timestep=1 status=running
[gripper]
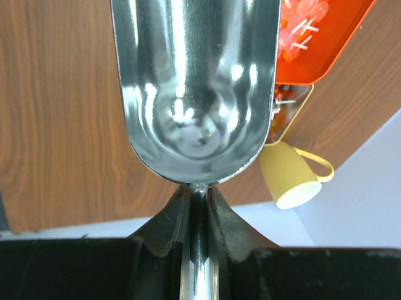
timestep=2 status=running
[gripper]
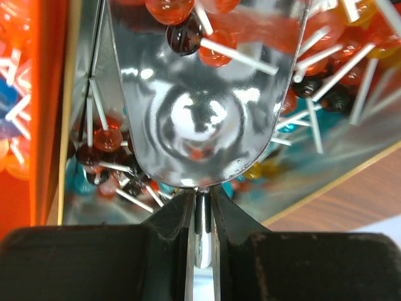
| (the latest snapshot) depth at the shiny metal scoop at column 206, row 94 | 10 cm. |
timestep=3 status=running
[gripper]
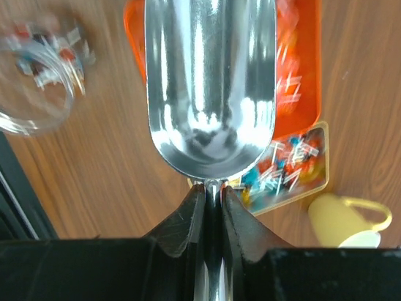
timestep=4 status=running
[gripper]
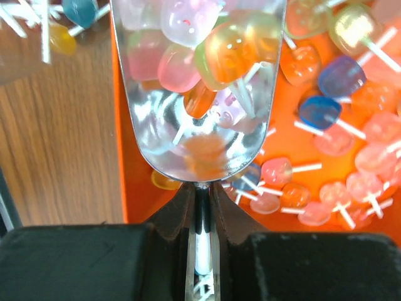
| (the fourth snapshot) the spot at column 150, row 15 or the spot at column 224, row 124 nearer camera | The spot at column 150, row 15. |
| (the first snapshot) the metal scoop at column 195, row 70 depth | 12 cm. |
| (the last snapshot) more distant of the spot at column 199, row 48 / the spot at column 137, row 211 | The spot at column 137, row 211. |
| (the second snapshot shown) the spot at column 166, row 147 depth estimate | 11 cm. |
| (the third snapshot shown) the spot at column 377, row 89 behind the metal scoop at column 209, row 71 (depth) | 28 cm. |
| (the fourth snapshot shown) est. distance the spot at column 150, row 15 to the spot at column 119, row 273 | 9 cm. |
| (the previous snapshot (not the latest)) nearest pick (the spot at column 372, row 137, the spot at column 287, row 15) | The spot at column 287, row 15. |
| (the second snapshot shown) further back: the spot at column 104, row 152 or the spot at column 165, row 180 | The spot at column 104, row 152. |
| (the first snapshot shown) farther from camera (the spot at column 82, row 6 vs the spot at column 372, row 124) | The spot at column 372, row 124. |
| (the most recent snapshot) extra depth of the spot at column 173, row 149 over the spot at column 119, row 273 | 8 cm. |
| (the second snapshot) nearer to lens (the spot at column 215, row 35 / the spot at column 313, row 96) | The spot at column 215, row 35. |
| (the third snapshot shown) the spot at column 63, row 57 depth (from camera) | 26 cm. |
